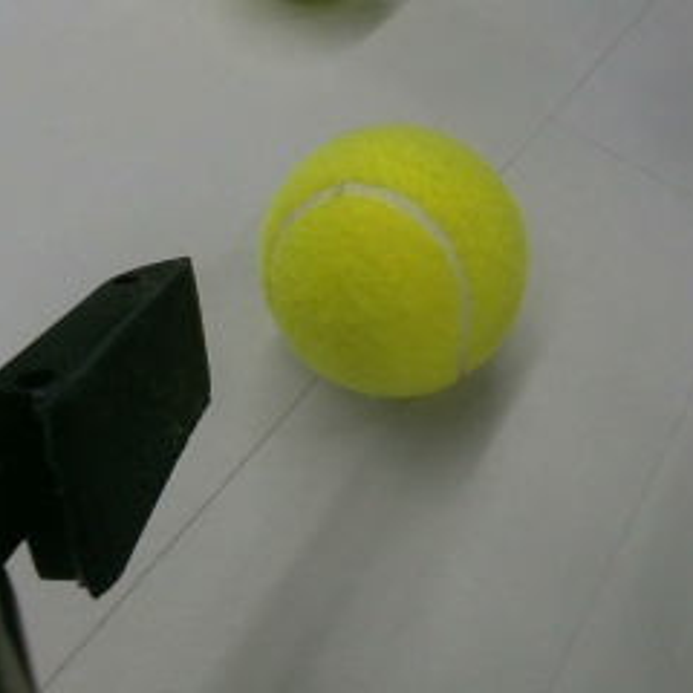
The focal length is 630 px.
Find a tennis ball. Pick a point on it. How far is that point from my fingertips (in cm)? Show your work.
Where the fingertips would meet: pixel (449, 319), depth ~ 10.8 cm
Tennis ball: pixel (394, 243), depth ~ 13.0 cm
Forward = object depth - fingertip depth = 13.0 - 10.8 = 2.2 cm
Right of the fingertips ~ -1.0 cm
Down from the fingertips ~ -1.7 cm
Total distance = sqrt(forward**2 + right**2 + down**2) = sqrt(2.2**2 + (-1.0)**2 + (-1.7)**2) = 3.0 cm
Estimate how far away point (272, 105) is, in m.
0.233
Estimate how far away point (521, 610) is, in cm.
15.2
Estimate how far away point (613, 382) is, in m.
0.188
